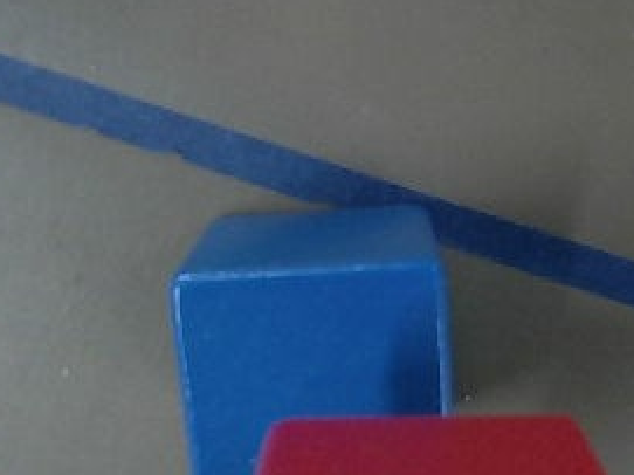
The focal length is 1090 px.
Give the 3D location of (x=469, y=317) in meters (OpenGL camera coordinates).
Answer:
(0.034, -0.018, -0.242)

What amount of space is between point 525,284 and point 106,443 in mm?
103

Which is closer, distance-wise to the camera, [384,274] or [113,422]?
[384,274]

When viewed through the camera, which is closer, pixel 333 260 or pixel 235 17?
pixel 333 260

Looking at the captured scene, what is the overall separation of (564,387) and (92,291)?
0.357ft

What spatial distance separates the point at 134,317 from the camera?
0.246 m

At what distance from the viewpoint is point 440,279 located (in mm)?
189

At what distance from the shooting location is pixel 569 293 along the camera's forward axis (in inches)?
9.45

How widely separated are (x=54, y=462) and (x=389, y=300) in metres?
0.107

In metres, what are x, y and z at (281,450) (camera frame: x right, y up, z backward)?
(-0.005, -0.031, -0.159)

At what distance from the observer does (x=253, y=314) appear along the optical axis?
0.629 feet

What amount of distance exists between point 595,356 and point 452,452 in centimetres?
9.9

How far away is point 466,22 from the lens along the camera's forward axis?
228 mm

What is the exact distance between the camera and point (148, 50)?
0.233 m

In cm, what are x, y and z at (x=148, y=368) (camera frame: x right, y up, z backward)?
(-3.8, -3.0, -24.8)

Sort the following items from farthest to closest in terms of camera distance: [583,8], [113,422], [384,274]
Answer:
1. [113,422]
2. [583,8]
3. [384,274]

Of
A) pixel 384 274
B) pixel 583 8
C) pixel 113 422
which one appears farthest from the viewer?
pixel 113 422

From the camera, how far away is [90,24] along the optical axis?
0.232 m

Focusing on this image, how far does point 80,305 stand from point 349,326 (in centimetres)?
8.1

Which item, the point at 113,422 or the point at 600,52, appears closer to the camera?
the point at 600,52

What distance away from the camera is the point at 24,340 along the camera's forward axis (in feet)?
0.814

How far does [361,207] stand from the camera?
0.236 m
